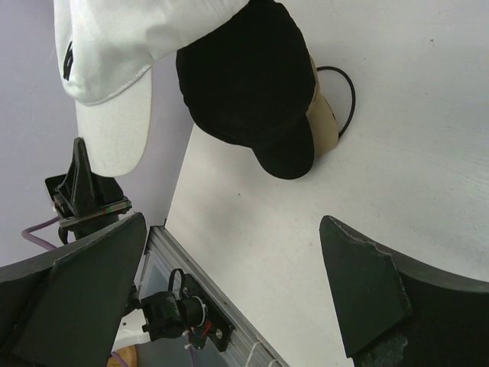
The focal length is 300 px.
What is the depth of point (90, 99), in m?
0.272
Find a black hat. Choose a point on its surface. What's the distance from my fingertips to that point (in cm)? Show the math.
Where the fingertips would meet: pixel (231, 221), depth ~ 14.9 cm
Black hat: pixel (247, 74), depth ~ 32.7 cm
Forward = object depth - fingertip depth = 32.7 - 14.9 = 17.8 cm
Right of the fingertips ~ 0.9 cm
Down from the fingertips ~ -14.1 cm
Straight-line distance = sqrt(forward**2 + right**2 + down**2) = sqrt(17.8**2 + 0.9**2 + (-14.1)**2) = 22.7 cm
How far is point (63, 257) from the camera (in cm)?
8.8
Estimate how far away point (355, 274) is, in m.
0.103
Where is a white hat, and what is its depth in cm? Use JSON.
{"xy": [109, 40], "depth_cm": 23.2}
